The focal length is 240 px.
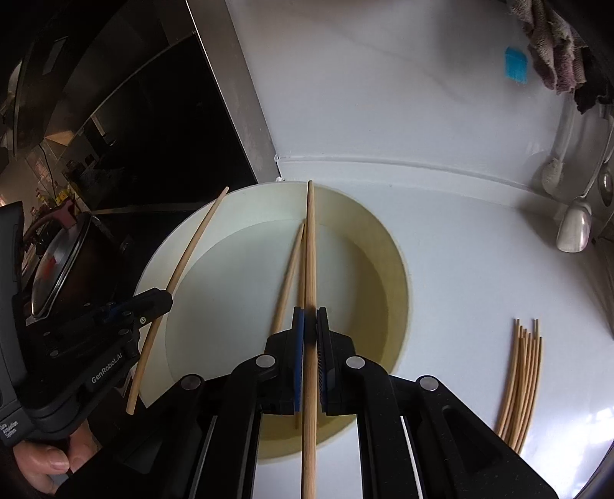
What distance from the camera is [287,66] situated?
238 mm

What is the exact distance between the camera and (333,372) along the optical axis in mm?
76

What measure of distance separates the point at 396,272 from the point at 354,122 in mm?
231

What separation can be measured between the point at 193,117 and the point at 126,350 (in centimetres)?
29.7

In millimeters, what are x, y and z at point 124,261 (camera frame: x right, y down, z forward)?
(-300, -1, 299)

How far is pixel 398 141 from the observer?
0.293 m

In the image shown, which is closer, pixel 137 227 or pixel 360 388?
pixel 360 388

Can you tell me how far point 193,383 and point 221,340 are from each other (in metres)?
0.177

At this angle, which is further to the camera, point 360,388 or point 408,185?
point 408,185

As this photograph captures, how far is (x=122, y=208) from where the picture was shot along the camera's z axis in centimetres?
51.2

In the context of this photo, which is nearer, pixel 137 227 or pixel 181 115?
pixel 181 115

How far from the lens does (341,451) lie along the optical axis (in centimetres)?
16.6

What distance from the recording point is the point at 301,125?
319mm

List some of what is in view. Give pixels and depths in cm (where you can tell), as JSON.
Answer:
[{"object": "round cream basin", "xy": [399, 276], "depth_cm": 18.4}, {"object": "metal pot lid", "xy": [58, 261]}, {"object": "spatula", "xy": [574, 227]}]

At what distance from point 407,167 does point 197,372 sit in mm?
386

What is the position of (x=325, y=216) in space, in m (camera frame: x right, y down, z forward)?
(0.020, -0.053, 0.273)

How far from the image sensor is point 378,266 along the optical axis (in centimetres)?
23.4

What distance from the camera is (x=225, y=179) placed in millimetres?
341
